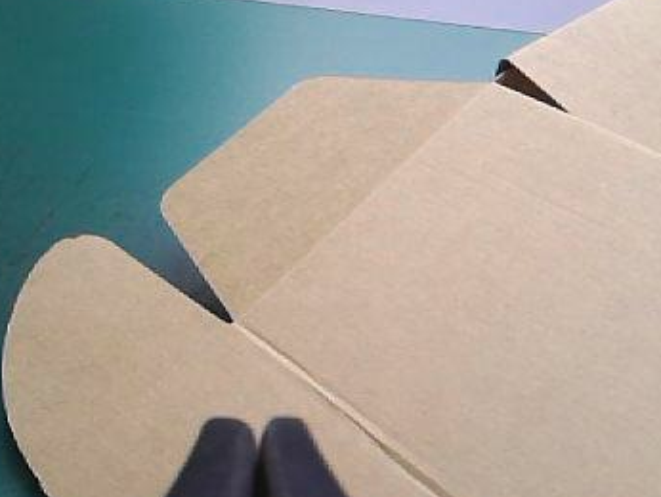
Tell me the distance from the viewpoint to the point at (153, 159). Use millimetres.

561

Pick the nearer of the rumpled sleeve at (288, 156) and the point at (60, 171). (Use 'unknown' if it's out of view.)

unknown

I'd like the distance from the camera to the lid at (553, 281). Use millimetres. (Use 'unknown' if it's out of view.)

389

